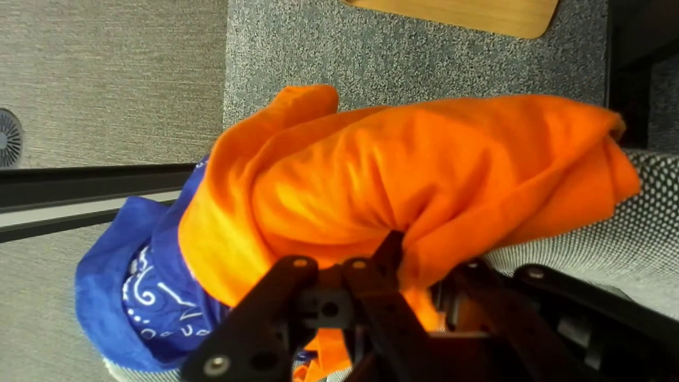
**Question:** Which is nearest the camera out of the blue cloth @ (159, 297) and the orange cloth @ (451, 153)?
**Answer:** the orange cloth

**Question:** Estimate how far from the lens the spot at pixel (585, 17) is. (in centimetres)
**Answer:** 82.2cm

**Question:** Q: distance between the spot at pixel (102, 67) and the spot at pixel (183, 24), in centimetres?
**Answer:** 32.4cm

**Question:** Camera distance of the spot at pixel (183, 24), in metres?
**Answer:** 1.110m

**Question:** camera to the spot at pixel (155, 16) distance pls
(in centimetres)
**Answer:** 113.5cm

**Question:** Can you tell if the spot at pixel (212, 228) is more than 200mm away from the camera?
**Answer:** no

